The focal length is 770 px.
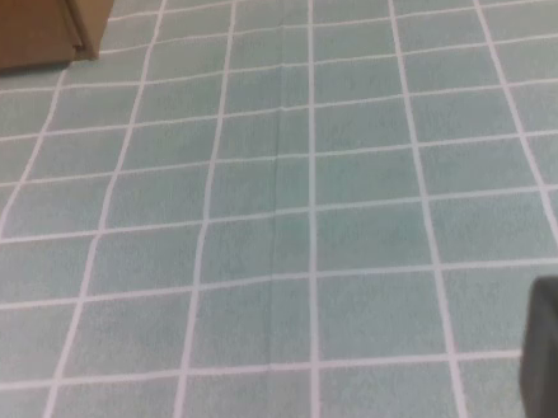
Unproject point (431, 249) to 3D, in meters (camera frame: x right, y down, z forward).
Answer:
(0.061, 0.016, 0.305)

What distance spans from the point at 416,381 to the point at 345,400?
0.025m

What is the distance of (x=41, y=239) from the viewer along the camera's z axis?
335mm

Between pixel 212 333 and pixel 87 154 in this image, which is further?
pixel 87 154

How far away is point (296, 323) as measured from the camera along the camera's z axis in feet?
0.937

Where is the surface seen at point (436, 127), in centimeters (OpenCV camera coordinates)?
(7.5, -3.9, 36.4)

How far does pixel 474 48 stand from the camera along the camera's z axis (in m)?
0.412

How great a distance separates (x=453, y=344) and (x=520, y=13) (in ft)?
0.789

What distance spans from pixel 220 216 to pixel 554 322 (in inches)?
9.52

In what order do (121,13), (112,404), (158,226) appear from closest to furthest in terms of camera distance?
(112,404) → (158,226) → (121,13)

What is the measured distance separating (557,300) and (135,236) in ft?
0.810

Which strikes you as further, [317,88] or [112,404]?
[317,88]

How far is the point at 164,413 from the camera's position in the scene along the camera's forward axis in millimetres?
263

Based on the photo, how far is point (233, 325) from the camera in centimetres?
28.8

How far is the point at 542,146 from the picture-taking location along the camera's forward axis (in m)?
0.345

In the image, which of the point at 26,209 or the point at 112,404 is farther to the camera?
the point at 26,209

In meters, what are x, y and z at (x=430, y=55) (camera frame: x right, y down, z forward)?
(0.082, -0.083, 0.412)

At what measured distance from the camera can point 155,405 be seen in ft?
0.874

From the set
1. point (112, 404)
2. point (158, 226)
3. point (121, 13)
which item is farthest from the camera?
point (121, 13)

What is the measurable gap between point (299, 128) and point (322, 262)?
0.301 ft

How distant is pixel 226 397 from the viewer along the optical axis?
265 mm

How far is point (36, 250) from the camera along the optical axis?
0.331 m

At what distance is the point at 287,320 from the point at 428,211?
8.0 centimetres
